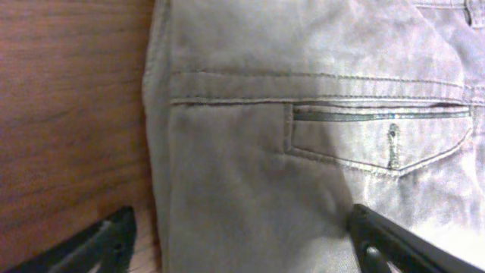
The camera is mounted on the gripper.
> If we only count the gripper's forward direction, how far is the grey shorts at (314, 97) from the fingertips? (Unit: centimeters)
3.3 centimeters.
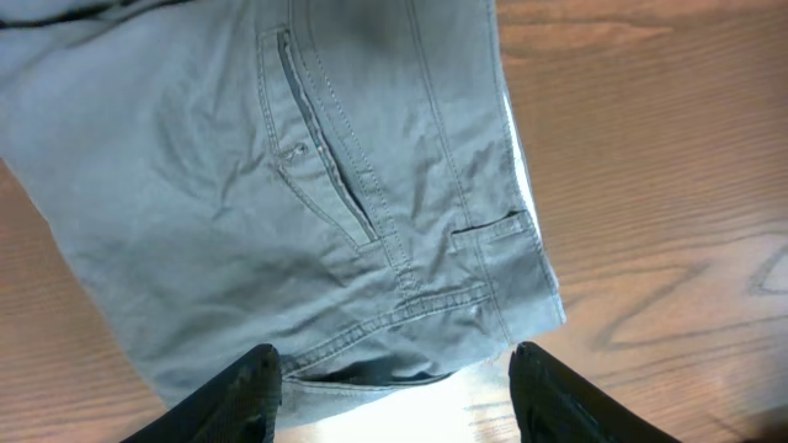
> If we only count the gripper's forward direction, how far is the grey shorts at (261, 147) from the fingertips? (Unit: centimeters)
16.2 centimeters.
